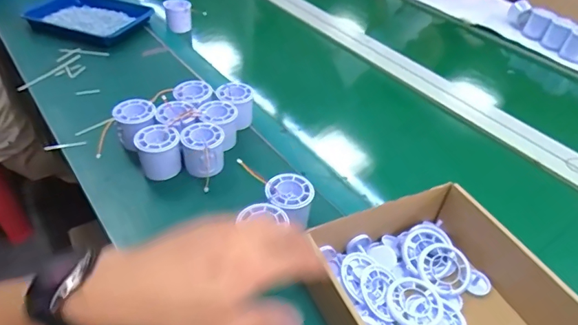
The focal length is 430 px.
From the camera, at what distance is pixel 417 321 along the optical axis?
1.386 feet

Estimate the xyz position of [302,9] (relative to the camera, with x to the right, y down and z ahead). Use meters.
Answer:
(0.054, -0.616, 1.735)

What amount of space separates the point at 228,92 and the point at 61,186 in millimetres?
833

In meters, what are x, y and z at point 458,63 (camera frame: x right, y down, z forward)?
(0.588, -0.342, 1.488)

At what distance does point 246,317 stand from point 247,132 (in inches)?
16.00

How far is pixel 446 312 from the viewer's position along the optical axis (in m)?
0.43

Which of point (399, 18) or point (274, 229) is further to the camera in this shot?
point (399, 18)

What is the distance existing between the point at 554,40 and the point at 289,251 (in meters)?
0.94

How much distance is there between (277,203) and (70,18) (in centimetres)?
65.6

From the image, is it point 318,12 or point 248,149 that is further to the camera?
point 318,12

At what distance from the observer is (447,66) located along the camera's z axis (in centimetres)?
148.9

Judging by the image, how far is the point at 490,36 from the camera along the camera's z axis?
40.07 inches

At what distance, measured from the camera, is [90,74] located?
72.9 centimetres

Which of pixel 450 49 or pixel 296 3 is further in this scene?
pixel 296 3

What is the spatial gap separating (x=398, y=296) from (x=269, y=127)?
33.4 cm

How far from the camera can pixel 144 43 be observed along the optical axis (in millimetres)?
804

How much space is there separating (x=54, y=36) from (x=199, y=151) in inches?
19.10

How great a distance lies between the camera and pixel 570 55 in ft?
3.04

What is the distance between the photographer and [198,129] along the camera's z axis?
0.56 metres

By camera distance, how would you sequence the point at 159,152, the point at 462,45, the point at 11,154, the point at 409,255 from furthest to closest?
the point at 462,45
the point at 11,154
the point at 159,152
the point at 409,255

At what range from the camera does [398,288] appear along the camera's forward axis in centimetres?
44.8

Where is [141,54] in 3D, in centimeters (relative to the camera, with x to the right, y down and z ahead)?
(-27.0, -19.8, 78.5)

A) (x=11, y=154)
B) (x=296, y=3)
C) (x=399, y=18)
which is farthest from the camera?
(x=296, y=3)
